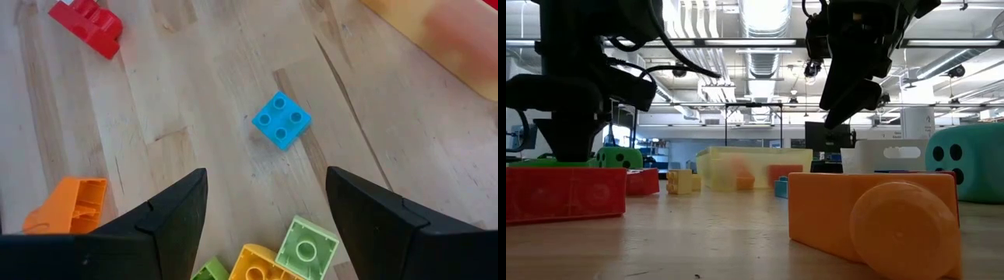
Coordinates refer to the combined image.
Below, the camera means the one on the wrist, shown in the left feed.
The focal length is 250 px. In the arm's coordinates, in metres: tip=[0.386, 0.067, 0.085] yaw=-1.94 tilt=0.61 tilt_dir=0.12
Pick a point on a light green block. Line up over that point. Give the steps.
Light green block: pixel (307, 248)
Going straight down, the gripper lands at: (299, 182)
Offset right in the picture ≈ 0.006 m
Offset up in the picture ≈ -0.044 m
Picture right, in the arm's axes = (cos(yaw), sin(yaw)) = (cos(-1.94), sin(-1.94)) = (-0.361, -0.933)
Picture up, in the arm's axes = (-sin(yaw), cos(yaw)) = (0.933, -0.361)
Move = offset right × picture right + offset up × picture up = 0.006 × (-0.361, -0.933) + (-0.044) × (0.933, -0.361) = (-0.043, 0.010) m
Goal = tip + move = (0.386, 0.067) + (-0.043, 0.010) = (0.343, 0.077) m
Distance to move = √((-0.043)² + 0.010²) = 0.044 m
Already lined up (within 0.02 m)? 0.044 ≥ 0.02, so no
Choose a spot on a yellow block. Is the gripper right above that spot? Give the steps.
Yellow block: pixel (253, 264)
Going straight down, the gripper lands at: (299, 182)
Offset right in the picture ≈ -0.031 m
Offset up in the picture ≈ -0.057 m
Picture right, in the arm's axes = (cos(yaw), sin(yaw)) = (cos(-1.94), sin(-1.94)) = (-0.361, -0.933)
Picture up, in the arm's axes = (-sin(yaw), cos(yaw)) = (0.933, -0.361)
Move = offset right × picture right + offset up × picture up = -0.031 × (-0.361, -0.933) + (-0.057) × (0.933, -0.361) = (-0.042, 0.050) m
Goal = tip + move = (0.386, 0.067) + (-0.042, 0.050) = (0.344, 0.117) m
Distance to move = √((-0.042)² + 0.050²) = 0.065 m
Lined up (within 0.02 m)? 0.065 ≥ 0.02, so no
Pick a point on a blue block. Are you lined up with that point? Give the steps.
Blue block: pixel (281, 119)
Going straight down, the gripper lands at: (299, 182)
Offset right in the picture ≈ -0.009 m
Offset up in the picture ≈ 0.045 m
Picture right, in the arm's axes = (cos(yaw), sin(yaw)) = (cos(-1.94), sin(-1.94)) = (-0.361, -0.933)
Picture up, in the arm's axes = (-sin(yaw), cos(yaw)) = (0.933, -0.361)
Move = offset right × picture right + offset up × picture up = -0.009 × (-0.361, -0.933) + 0.045 × (0.933, -0.361) = (0.045, -0.008) m
Goal = tip + move = (0.386, 0.067) + (0.045, -0.008) = (0.431, 0.059) m
Distance to move = √(0.045² + (-0.008)²) = 0.046 m
Lined up (within 0.02 m)? 0.046 ≥ 0.02, so no
